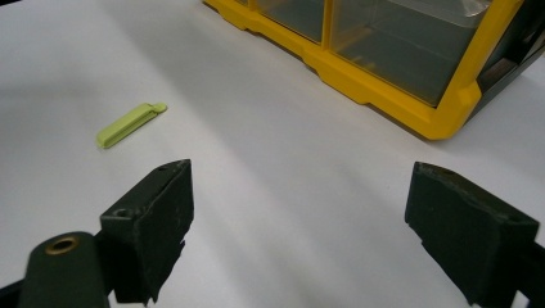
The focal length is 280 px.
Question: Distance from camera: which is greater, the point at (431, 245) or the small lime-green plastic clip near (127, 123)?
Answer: Probably the small lime-green plastic clip near (127, 123).

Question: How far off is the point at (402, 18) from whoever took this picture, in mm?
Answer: Roughly 192 millimetres from the viewpoint.

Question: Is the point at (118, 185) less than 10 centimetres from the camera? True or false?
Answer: false

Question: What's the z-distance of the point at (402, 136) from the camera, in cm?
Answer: I'd say 22.6 centimetres.

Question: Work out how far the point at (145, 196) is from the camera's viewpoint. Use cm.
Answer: That's 7.1 centimetres.

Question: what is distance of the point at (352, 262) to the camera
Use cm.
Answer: It's about 16.8 centimetres away.

